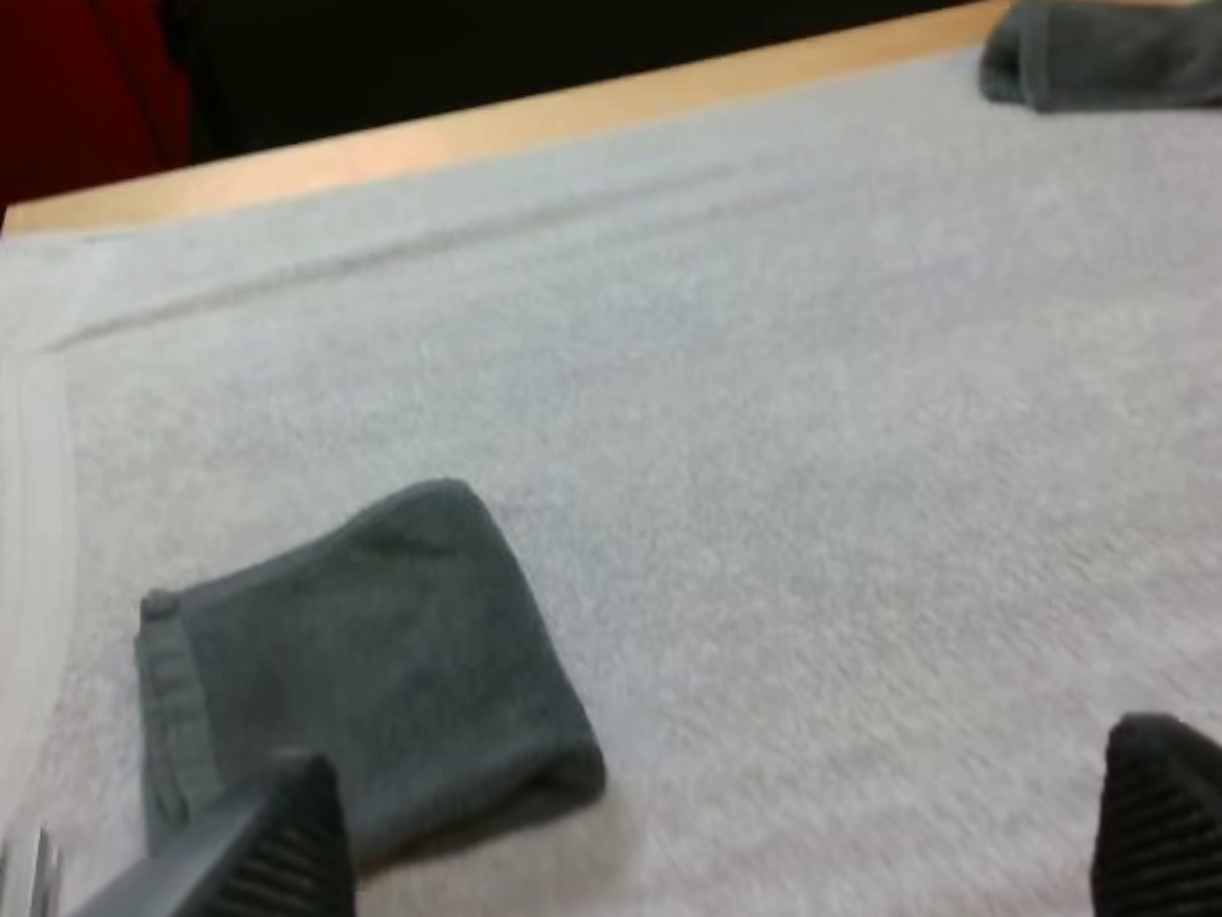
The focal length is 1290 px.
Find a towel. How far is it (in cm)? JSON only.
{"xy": [385, 648], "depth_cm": 46.7}
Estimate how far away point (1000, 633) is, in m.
0.466
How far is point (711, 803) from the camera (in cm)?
42.9
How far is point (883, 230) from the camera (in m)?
0.644
